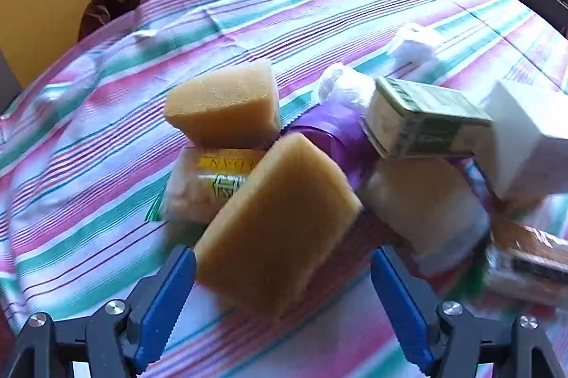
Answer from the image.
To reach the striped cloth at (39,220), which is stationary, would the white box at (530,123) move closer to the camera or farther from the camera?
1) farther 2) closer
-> 1
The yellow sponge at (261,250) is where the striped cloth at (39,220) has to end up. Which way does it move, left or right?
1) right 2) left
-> 1
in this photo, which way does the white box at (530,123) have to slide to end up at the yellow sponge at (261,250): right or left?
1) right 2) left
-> 2
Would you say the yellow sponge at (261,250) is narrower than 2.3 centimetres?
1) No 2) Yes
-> 1
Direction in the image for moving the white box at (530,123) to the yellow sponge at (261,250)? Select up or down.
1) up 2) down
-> 2
